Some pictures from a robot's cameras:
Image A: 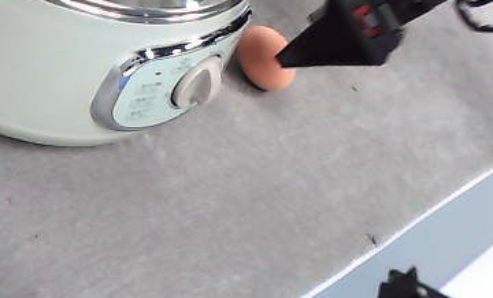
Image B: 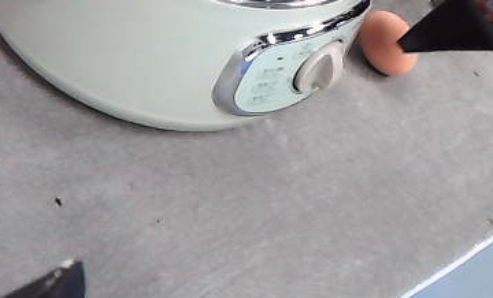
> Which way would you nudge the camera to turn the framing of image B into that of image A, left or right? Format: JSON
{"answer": "right"}
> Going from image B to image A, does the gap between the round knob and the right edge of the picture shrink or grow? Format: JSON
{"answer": "grow"}
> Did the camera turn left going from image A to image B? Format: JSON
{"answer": "yes"}
